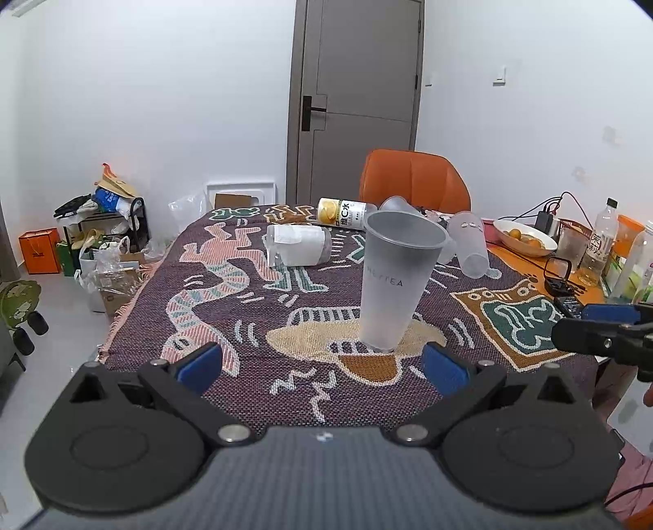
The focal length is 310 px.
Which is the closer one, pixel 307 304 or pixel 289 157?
pixel 307 304

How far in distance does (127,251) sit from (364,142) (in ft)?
5.232

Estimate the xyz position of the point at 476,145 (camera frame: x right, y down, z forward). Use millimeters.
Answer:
(743, -618, 1257)

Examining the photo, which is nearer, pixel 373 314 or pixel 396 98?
pixel 373 314

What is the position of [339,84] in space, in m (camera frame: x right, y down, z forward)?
(0.095, -1.146, 1.599)

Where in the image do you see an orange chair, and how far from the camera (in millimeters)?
(414, 179), 1064 millimeters

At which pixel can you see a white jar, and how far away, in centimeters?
(296, 245), 45.5 centimeters

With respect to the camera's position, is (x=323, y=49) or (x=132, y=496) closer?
(x=132, y=496)

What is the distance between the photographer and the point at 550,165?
83.1 centimetres

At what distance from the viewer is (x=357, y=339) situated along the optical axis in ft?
1.127

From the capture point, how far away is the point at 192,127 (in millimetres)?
1556

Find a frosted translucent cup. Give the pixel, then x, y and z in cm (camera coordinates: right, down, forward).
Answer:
(392, 285), at (6.2, 1.3, 27.2)

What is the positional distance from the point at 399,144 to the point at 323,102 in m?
0.574

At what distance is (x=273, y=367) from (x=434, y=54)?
6.436ft

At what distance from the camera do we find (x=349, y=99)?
165.6 centimetres

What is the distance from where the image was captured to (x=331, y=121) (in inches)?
67.18

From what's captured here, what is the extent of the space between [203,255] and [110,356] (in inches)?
10.09

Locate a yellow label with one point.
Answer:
(341, 212)

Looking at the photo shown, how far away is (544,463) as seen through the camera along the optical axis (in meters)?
0.040

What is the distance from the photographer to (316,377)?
0.290 meters

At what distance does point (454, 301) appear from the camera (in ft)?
1.380
